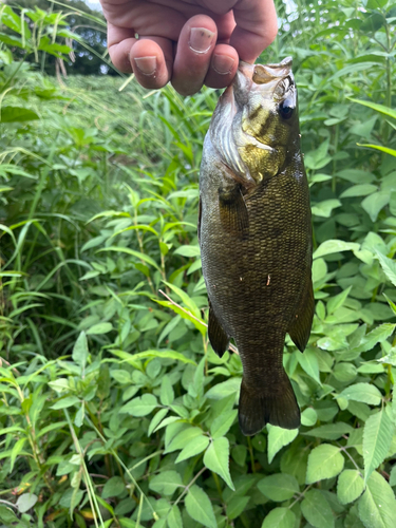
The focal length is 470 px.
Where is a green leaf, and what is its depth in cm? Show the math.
Pixel: (219, 459)
Opposite edges: (213, 439), (231, 489)
Apparent span = √((231 - 213)² + (489 - 439)²) = 53 px
Actual span ≈ 4.5 cm
Depth = focal length × actual span / apparent span = 470 × 4.5 / 53 = 39.9 cm
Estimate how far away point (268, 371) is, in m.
0.395
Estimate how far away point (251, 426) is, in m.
0.387
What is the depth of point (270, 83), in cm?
39.1
